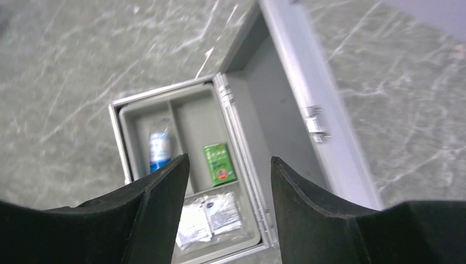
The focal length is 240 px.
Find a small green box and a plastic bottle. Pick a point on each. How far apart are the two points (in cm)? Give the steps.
Small green box: at (216, 151), depth ≈ 35.2 cm
Plastic bottle: at (159, 137), depth ≈ 33.9 cm
Offset in the image plane ≈ 8.2 cm
Depth offset = 35.2 − 33.9 = 1.3 cm
Total distance = √(offset in the image plane² + depth offset²) = √(8.2² + 1.3²) = 8.3 cm
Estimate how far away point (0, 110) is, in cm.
44.1
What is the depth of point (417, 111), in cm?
48.7
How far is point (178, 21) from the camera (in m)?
0.490
